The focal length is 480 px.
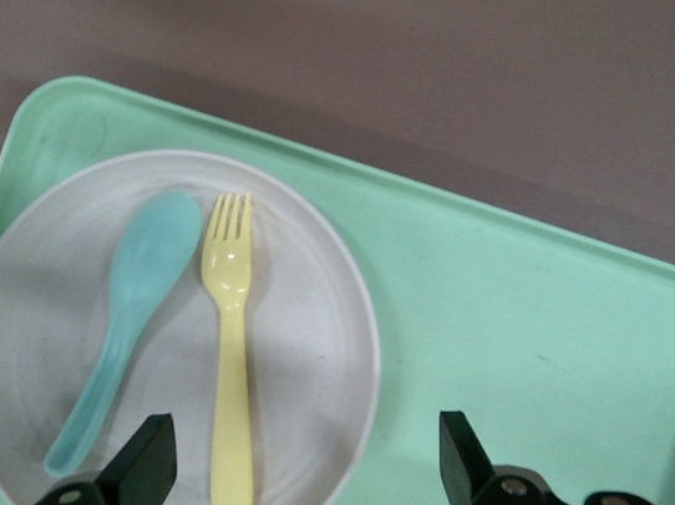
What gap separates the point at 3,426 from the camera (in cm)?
22.3

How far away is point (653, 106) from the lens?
24.2 cm

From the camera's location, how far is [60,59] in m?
0.255

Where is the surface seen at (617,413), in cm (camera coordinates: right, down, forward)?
(13.7, 7.9, 23.4)

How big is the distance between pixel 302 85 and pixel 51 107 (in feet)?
0.428

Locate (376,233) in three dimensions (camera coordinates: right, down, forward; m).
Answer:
(0.020, -0.010, 0.243)

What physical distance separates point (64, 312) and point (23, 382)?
3.8cm

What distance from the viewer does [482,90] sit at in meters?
0.246

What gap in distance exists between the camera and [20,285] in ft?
0.748

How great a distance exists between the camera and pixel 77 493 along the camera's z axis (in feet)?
0.350

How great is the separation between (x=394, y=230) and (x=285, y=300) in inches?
2.53

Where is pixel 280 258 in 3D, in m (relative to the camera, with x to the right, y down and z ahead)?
(-0.028, 0.003, 0.238)

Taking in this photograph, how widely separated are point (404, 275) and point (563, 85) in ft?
0.419

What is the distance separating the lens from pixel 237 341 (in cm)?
23.3

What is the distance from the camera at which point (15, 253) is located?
0.222m

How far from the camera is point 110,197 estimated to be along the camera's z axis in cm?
23.3

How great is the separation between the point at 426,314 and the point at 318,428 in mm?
78

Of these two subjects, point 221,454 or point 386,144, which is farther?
point 386,144

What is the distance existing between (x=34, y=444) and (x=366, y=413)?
0.525 feet
